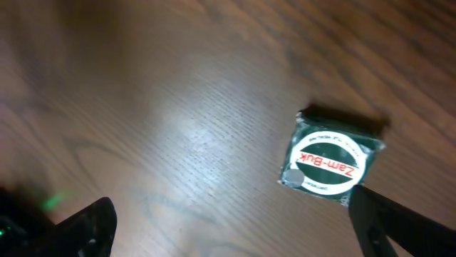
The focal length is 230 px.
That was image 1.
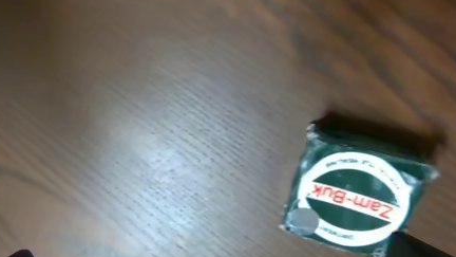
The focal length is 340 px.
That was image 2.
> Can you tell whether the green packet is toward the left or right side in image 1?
Right.
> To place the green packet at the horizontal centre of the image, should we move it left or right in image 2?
Left.
